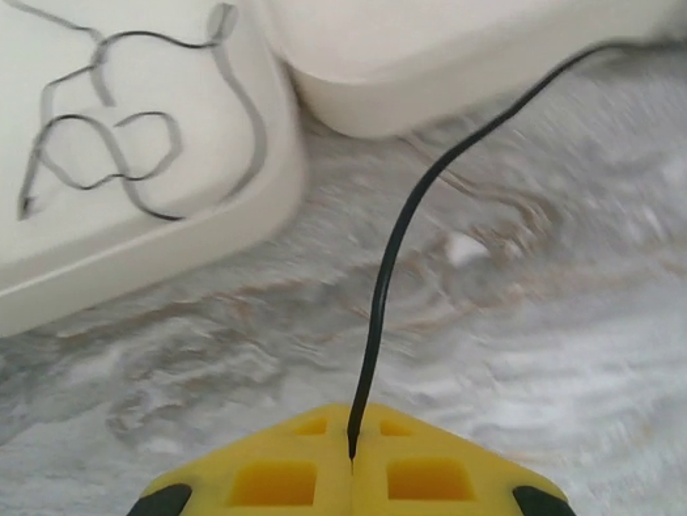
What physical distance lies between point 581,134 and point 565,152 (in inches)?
0.62

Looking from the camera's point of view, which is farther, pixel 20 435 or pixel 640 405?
pixel 20 435

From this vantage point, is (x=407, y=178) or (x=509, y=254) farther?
(x=407, y=178)

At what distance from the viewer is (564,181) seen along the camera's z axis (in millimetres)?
297

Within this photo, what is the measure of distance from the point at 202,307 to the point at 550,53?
24.5cm

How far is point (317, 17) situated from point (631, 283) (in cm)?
26.3

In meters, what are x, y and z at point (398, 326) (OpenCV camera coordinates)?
(0.030, 0.038, 0.286)

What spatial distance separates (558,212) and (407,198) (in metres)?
0.086

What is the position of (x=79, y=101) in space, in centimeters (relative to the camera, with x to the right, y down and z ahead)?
(-19.0, -11.3, 36.4)

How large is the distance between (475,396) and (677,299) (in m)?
0.118

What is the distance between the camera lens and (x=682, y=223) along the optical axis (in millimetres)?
280

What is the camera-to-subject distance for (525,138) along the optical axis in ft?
1.011

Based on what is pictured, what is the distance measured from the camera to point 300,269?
0.305m

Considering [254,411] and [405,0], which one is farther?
[405,0]

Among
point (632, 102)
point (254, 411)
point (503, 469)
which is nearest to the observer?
point (503, 469)

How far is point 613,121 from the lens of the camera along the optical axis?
0.303 m

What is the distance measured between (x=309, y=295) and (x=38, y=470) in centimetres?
18.2

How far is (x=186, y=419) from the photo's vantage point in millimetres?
288

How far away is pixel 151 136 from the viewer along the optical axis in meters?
0.344

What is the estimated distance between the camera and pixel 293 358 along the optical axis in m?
0.290

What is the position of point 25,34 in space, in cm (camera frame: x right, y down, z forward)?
(-24.9, -17.5, 39.2)

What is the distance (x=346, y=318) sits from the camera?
11.50 inches

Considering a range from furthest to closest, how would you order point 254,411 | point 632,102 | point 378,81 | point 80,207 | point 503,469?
point 80,207, point 632,102, point 254,411, point 378,81, point 503,469
